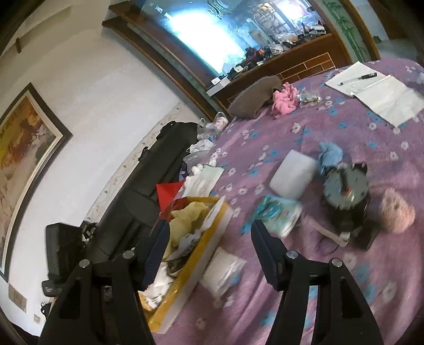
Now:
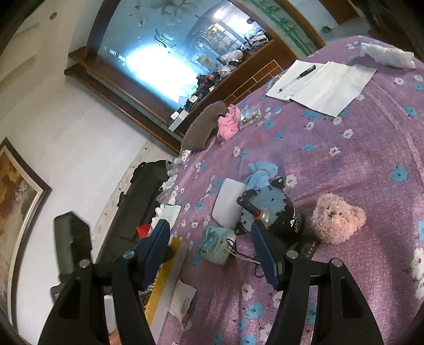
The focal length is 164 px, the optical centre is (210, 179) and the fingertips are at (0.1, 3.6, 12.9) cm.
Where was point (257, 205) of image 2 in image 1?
[348, 181]
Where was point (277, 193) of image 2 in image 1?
[360, 176]
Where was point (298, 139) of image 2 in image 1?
[362, 134]
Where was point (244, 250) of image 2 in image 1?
[309, 225]
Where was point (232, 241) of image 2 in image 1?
[298, 214]
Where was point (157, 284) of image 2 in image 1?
[197, 250]
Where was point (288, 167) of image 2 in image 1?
[354, 157]
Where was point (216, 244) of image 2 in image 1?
[280, 214]
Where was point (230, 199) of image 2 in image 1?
[297, 170]
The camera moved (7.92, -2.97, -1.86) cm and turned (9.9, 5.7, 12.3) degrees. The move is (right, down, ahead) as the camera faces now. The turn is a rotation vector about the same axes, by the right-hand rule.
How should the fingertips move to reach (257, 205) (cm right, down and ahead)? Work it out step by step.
Same point in image 1: (348, 181)
Lens distortion: too large to triangulate
Depth by eye ≈ 16.8 cm
Right of the camera ≈ 5.1 cm
Down from the camera ≈ 2.7 cm
From the fingertips = (right, down, depth) - fingertips = (5.1, 2.7, 16.8) - (0.1, 3.6, 12.9) = (5.0, -0.9, 3.9) cm
Between the fingers? no
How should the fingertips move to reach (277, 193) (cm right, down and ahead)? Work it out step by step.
Same point in image 1: (360, 176)
Lens distortion: too large to triangulate
Depth by eye ≈ 15.7 cm
Right of the camera ≈ 6.8 cm
Down from the camera ≈ 1.5 cm
From the fingertips = (right, down, depth) - fingertips = (6.8, 1.5, 15.7) - (0.1, 3.6, 12.9) = (6.7, -2.1, 2.8) cm
Between the fingers? no
